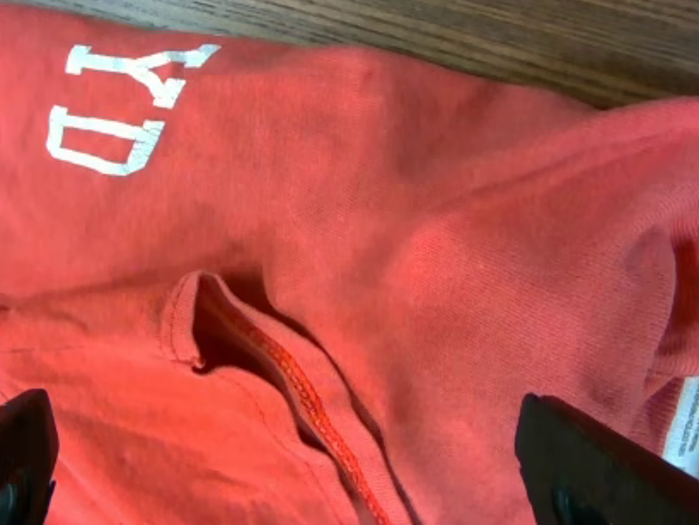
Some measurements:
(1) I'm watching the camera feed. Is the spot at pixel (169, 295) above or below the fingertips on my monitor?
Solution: Above.
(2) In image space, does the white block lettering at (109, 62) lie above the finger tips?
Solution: Yes.
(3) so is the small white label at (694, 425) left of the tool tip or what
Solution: No.
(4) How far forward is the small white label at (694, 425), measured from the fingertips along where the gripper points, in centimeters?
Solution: 3.7cm.
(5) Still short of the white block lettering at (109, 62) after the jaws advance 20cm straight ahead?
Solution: No.
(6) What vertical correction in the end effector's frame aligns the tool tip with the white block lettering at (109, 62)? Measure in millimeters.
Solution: Up: 45mm.
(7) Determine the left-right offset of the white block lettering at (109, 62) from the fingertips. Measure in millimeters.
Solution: Left: 55mm.
